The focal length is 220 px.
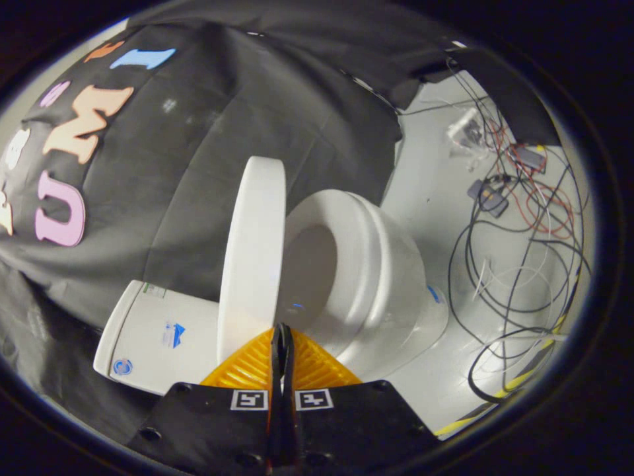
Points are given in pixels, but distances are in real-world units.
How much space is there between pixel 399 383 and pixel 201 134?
3.161ft

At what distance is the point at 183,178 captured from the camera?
0.568 m

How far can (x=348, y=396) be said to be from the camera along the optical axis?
6.1 centimetres

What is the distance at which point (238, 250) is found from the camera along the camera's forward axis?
0.425 feet

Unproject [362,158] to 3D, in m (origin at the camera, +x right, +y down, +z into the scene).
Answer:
(0.177, -0.335, 0.749)

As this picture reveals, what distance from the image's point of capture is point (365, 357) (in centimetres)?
18.8

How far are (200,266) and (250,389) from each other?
681 millimetres

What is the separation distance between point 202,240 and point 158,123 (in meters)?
0.497

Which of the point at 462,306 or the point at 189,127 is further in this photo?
the point at 189,127

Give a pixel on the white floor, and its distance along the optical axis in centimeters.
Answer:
(438, 178), 60.4 centimeters

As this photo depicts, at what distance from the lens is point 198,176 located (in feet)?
1.922

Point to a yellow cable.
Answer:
(520,380)

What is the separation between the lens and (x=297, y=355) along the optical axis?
100 millimetres

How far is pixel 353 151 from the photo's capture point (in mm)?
731

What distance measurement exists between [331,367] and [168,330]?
444 millimetres

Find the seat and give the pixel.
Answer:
(365,225)

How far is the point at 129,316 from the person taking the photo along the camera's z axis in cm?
31.2

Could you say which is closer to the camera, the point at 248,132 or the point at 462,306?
the point at 462,306

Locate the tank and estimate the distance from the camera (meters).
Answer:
[154,334], 0.317 meters

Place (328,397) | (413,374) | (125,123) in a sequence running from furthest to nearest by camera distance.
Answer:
1. (125,123)
2. (413,374)
3. (328,397)

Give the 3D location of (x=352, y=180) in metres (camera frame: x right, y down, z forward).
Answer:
(0.137, -0.242, 0.765)
